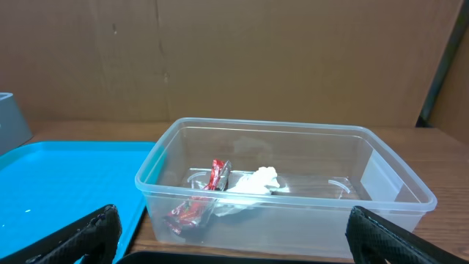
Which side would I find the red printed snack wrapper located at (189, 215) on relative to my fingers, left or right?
left
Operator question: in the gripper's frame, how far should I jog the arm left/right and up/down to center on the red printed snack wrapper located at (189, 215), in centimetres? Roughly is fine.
5 to the left, 13 down
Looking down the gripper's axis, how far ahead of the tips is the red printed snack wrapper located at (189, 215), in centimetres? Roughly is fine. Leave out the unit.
13
